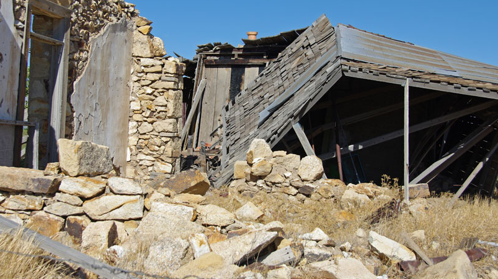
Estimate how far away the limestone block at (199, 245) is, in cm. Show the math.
Edge pixels: (195, 233), (202, 255)
Actual size ≈ 21.7 cm
Size in the image = √((202 - 195)² + (255 - 233)²) = 23 px
Focal length ≈ 410 px
Distance from the camera = focal length · actual size / size in the image = 410 · 21.7 / 23 = 386.8 cm
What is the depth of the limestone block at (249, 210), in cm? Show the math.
Edge pixels: (238, 219), (256, 206)
Actual size ≈ 29.2 cm
Size in the image = √((256 - 238)² + (219 - 206)²) = 22 px
Distance from the camera = focal length · actual size / size in the image = 410 · 29.2 / 22 = 544.2 cm
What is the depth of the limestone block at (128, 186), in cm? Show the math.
Edge pixels: (107, 185), (144, 188)
Actual size ≈ 39.6 cm
Size in the image = √((144 - 107)² + (188 - 185)²) = 37 px
Distance from the camera = focal length · actual size / size in the image = 410 · 39.6 / 37 = 438.8 cm
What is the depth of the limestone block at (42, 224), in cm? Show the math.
Edge pixels: (28, 218), (62, 229)
Actual size ≈ 35.6 cm
Size in the image = √((62 - 28)² + (229 - 218)²) = 36 px
Distance from the camera = focal length · actual size / size in the image = 410 · 35.6 / 36 = 405.4 cm
